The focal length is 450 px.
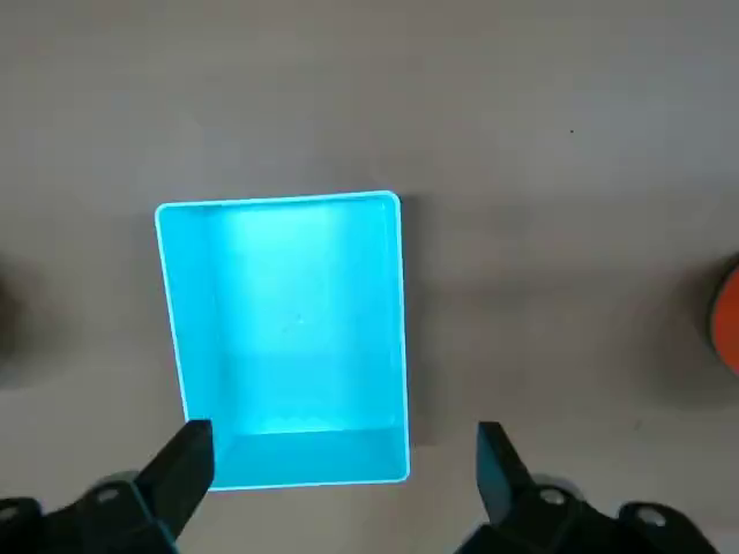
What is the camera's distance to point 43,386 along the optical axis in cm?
57.8

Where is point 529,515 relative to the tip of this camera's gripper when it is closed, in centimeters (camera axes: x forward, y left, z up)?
(-6.7, -4.0, 0.4)

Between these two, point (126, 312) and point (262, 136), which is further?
point (126, 312)

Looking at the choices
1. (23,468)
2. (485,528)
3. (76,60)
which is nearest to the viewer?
(485,528)

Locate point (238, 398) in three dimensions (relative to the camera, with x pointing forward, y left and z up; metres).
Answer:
(0.586, 0.174, -0.151)

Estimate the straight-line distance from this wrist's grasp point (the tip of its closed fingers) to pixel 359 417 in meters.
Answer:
0.455

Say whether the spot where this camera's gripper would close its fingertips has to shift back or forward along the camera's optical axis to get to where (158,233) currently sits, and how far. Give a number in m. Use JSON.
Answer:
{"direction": "forward", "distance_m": 0.293}

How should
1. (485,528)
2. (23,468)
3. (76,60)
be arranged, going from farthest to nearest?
(23,468), (76,60), (485,528)

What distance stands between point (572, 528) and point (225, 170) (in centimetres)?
51.6

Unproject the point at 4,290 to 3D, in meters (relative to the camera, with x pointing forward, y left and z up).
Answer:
(0.551, 0.456, -0.009)

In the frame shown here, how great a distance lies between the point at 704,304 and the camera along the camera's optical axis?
1.837 feet

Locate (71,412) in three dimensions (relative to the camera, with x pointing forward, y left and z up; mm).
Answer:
(586, 397, -171)

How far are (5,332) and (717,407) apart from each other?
3.053 ft

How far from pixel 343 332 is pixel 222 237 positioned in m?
0.189

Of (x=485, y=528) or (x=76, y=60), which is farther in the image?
(x=76, y=60)

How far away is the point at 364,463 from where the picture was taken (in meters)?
0.534

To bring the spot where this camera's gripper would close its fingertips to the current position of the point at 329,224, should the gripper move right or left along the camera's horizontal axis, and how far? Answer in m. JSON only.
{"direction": "left", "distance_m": 0.042}

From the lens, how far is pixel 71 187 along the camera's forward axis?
52.6cm

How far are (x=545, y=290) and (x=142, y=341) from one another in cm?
51.1

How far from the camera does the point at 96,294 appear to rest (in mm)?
553

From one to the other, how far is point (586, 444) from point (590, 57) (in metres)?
0.485

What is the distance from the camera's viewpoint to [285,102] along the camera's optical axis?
50.7 cm

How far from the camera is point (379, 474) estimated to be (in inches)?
20.26

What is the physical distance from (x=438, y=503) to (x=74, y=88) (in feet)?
2.259

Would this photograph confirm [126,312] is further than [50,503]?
No

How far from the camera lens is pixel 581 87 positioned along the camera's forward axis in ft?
1.658

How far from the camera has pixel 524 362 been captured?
1.886ft
